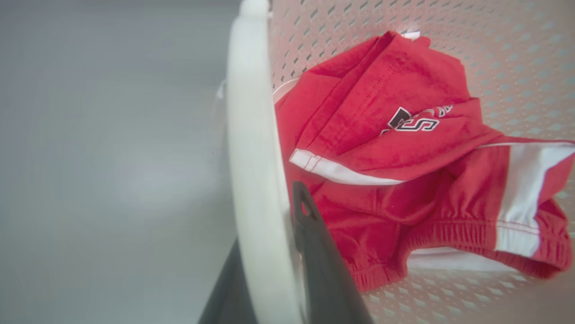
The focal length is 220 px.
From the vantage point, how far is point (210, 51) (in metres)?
0.197

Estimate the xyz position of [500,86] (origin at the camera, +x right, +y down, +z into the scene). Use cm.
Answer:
(21.8, -8.9, 21.6)

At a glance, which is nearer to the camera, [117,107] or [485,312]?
[485,312]

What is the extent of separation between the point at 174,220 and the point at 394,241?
0.183 m

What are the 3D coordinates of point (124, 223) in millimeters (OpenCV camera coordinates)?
(-138, 43, 179)

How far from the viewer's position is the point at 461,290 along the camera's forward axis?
15.8 centimetres

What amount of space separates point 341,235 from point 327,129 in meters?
0.084

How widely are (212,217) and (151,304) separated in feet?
0.294

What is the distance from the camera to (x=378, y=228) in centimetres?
17.3

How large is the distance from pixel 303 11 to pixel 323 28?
2.5 cm

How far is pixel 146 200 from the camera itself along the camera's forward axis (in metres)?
0.184

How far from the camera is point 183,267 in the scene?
189 mm

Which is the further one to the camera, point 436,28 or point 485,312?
point 436,28

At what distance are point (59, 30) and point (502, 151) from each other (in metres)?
0.351

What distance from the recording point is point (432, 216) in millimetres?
151

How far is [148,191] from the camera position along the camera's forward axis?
0.184 meters

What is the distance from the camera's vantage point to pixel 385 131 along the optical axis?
0.168 m

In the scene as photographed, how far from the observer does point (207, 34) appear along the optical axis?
197 mm

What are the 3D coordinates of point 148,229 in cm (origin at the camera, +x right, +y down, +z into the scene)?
(-11.9, 4.8, 18.4)

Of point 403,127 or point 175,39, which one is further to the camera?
point 175,39

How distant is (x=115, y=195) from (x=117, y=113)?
0.227 ft
